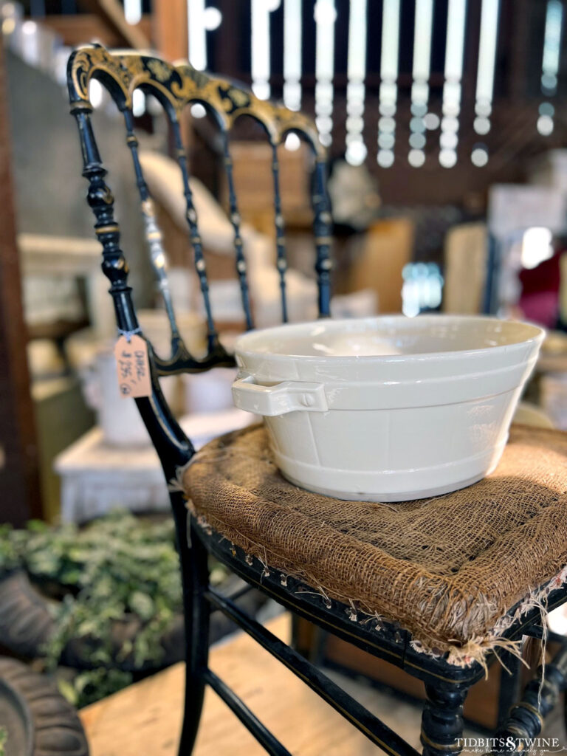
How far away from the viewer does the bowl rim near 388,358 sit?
Approx. 658 mm.

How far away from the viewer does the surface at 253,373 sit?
Approx. 724 mm.

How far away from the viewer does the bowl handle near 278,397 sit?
Approx. 680 mm.

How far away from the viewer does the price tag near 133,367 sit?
Approx. 825 mm.

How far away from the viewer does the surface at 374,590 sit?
Approx. 623 mm.

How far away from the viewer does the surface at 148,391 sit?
Approx. 839 mm.

